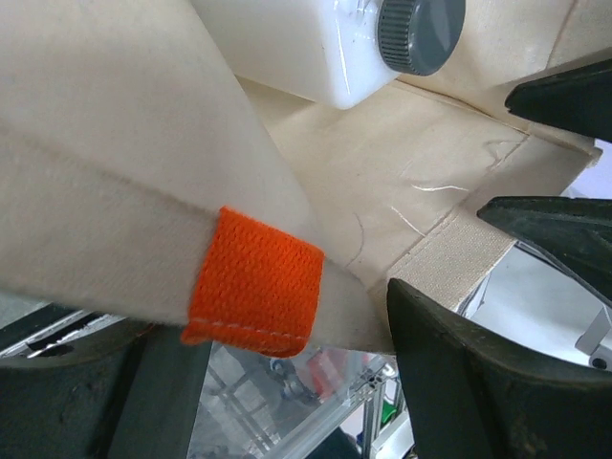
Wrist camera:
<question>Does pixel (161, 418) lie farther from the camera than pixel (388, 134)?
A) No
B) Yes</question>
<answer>A</answer>
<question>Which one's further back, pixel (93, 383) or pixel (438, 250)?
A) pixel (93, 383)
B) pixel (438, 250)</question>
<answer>B</answer>
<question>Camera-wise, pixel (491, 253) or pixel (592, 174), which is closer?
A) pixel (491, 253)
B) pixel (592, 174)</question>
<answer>A</answer>
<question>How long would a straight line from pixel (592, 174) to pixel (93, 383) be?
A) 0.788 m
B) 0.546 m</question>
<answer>A</answer>
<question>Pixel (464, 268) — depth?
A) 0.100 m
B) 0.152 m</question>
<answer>B</answer>
